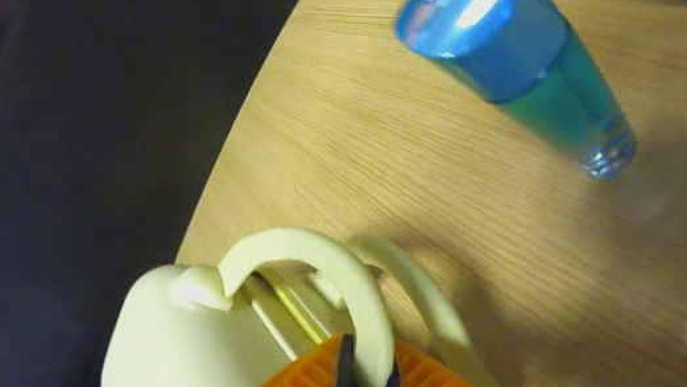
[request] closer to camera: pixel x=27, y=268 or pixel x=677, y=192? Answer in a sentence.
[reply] Of pixel x=27, y=268 and pixel x=677, y=192, the camera is closer to pixel x=677, y=192.
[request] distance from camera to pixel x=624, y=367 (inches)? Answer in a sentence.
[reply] Pixel x=624, y=367 appears at a camera distance of 6.0 in.
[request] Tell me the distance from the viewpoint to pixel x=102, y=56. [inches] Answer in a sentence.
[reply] Pixel x=102, y=56 sits 15.7 in from the camera.
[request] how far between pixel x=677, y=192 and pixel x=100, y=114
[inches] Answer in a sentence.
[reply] A straight line from pixel x=677, y=192 to pixel x=100, y=114 would be 21.0 in long.
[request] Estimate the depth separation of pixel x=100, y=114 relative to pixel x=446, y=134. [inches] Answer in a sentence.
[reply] Relative to pixel x=446, y=134, pixel x=100, y=114 is further back by 6.0 in.
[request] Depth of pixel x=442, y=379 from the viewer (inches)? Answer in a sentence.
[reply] Relative to the camera, pixel x=442, y=379 sits at a depth of 4.6 in.
